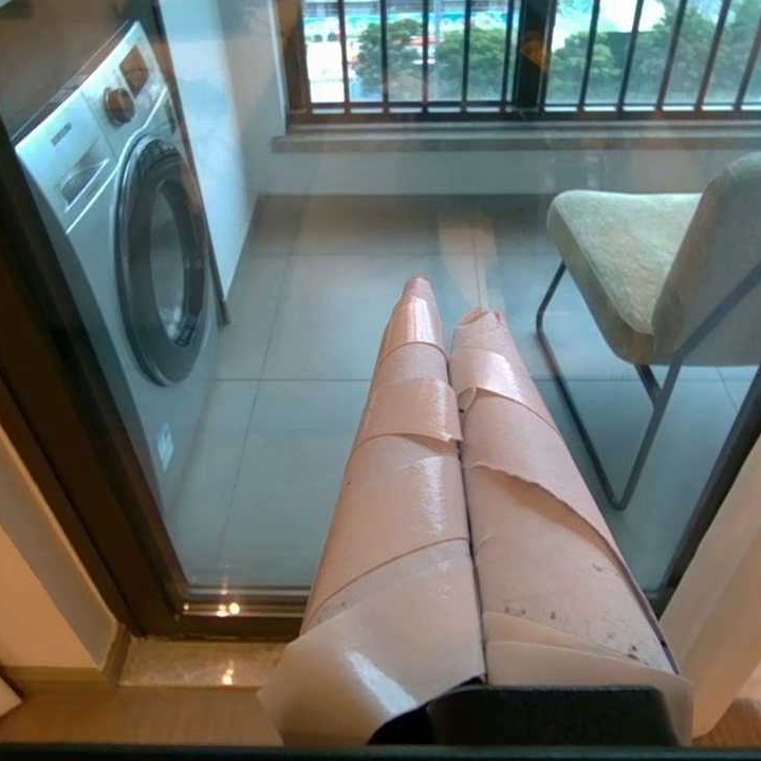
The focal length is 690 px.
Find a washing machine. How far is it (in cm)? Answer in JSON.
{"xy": [101, 149], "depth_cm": 71.8}
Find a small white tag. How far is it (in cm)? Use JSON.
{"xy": [162, 437], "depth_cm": 104.5}
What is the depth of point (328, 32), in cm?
63.0
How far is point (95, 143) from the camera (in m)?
0.718
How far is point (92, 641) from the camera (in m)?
1.158
